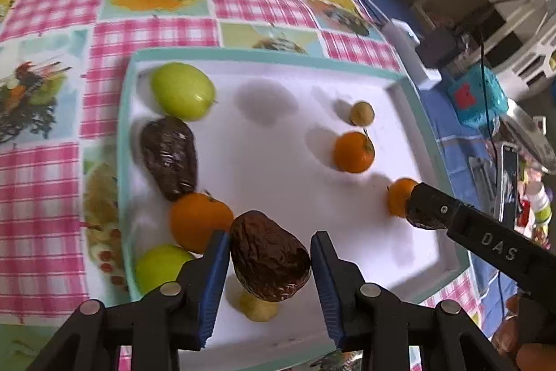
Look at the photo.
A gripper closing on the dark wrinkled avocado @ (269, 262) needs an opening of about 4.1 centimeters.
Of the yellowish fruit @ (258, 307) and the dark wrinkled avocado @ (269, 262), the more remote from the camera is the yellowish fruit.
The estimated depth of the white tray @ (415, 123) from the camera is 28.0 centimeters.
